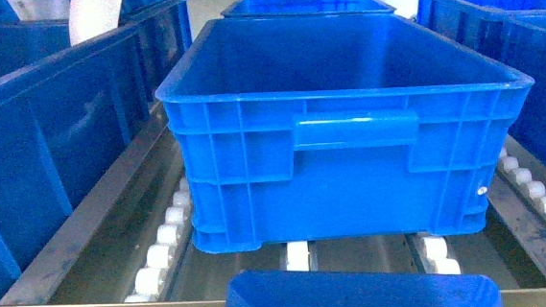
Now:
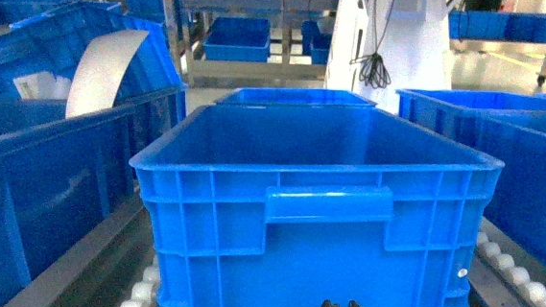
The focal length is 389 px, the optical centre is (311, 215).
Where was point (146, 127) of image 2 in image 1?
[152, 44]
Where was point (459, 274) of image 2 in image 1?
[478, 192]
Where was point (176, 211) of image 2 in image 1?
[206, 142]
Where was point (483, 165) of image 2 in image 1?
[511, 83]
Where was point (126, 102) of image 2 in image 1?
[130, 19]
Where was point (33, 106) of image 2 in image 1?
[35, 30]
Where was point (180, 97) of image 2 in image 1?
[182, 8]
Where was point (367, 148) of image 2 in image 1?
[387, 62]
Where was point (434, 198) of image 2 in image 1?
[459, 119]
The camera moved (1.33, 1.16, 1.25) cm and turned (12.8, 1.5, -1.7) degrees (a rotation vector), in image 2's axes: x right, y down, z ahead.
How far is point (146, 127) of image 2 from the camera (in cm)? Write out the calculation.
Match in image 1: (152, 44)
Lens distortion: small
Without the rotation = (152, 44) rotated by (-12.8, -1.5, 1.7) degrees = (155, 134)
Parallax in x = 155 - 146 = 9 px, too small to triangulate
Depth by eye ≈ 77.6 cm
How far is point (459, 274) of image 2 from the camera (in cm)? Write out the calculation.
Match in image 1: (478, 192)
Lens distortion: small
Without the rotation = (478, 192) rotated by (-12.8, -1.5, 1.7) degrees = (467, 284)
Parallax in y = 284 - 274 = 10 px
Pixels from centre = 284 - 215 = 69 px
Depth = (focal length * move down - pixels from centre * move ahead) / parallax = (389 * 1.16 - 69 * 1.25) / 10 = (451.24 - 86.25) / 10 = 364.99 / 10 = 36.5 cm
